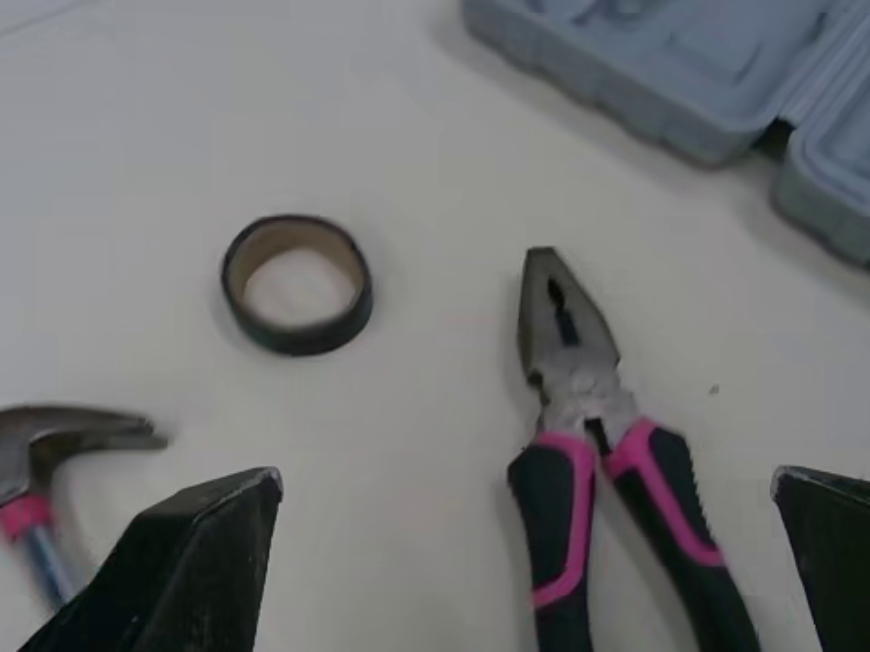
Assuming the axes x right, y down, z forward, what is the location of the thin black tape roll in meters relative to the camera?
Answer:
[-0.056, -0.058, 0.216]
